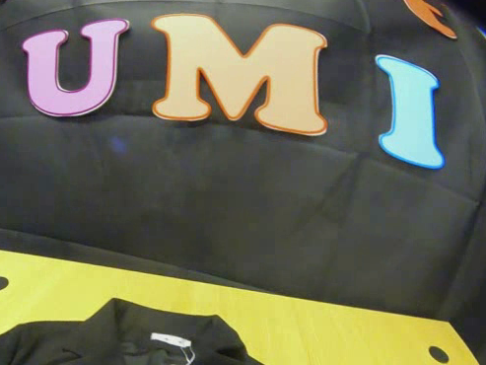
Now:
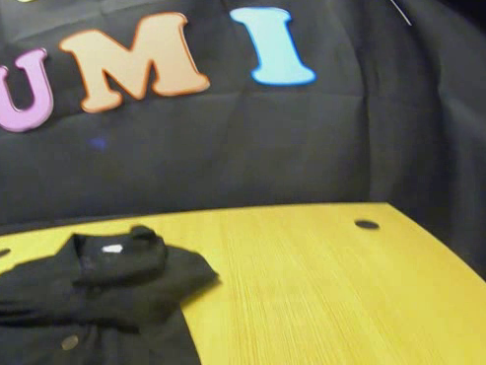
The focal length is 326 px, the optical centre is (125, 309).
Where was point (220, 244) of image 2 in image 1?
[303, 357]
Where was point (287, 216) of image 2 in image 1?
[363, 325]
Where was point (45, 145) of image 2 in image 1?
[83, 143]
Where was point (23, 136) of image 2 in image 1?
[57, 123]
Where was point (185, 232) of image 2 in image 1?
[258, 326]
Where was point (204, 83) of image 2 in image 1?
[321, 128]
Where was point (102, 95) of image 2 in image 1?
[185, 100]
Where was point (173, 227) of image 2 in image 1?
[241, 313]
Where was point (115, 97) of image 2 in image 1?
[202, 108]
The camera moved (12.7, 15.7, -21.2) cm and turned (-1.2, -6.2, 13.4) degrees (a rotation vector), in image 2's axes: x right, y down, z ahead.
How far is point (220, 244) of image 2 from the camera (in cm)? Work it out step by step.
In image 1: (303, 357)
Lens distortion: too large to triangulate
Estimated depth ≈ 59.8 cm
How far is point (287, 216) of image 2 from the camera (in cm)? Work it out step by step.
In image 1: (363, 325)
Lens distortion: too large to triangulate
Estimated depth ≈ 66.2 cm
